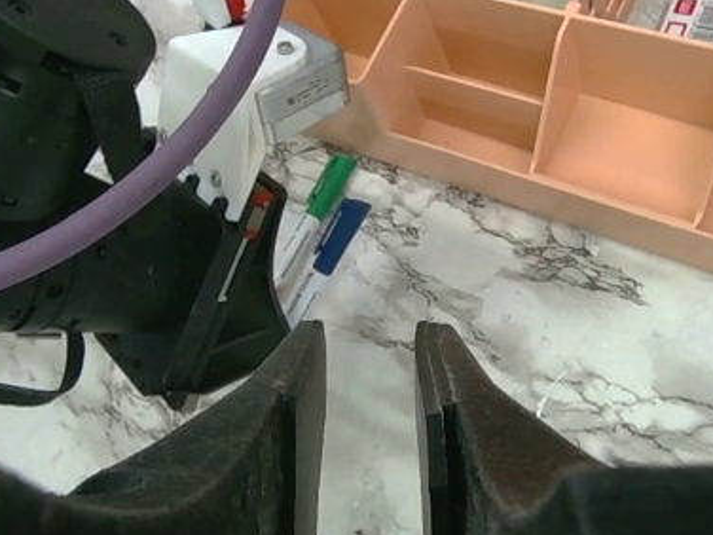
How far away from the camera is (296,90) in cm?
26.5

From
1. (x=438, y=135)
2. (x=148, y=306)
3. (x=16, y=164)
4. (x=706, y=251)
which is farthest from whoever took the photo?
(x=438, y=135)

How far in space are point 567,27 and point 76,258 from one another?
225mm

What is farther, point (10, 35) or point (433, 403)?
point (10, 35)

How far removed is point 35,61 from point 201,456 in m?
0.139

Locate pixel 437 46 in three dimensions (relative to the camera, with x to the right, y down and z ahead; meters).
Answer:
(0.044, -0.120, 0.400)

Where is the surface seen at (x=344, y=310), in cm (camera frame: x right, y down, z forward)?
(-0.6, 2.3, 40.9)

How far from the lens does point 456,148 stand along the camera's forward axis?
407mm

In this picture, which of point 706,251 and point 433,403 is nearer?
point 433,403

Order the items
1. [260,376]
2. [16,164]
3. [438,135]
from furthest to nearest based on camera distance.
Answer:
[438,135] → [16,164] → [260,376]

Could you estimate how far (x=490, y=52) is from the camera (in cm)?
38.2

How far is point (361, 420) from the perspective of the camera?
38.4 centimetres

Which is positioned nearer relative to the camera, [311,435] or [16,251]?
[311,435]

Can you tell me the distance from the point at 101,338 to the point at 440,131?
0.208 meters

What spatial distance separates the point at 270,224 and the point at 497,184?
136 mm

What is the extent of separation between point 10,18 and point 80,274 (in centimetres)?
9.7

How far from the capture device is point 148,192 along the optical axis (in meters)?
0.166

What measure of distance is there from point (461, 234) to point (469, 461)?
0.327 metres

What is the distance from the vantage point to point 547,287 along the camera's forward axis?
375mm

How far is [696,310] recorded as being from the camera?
0.347m

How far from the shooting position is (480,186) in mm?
393

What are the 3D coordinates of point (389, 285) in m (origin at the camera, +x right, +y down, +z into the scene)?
(0.018, 0.010, 0.405)

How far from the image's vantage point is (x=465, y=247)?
39.8 cm
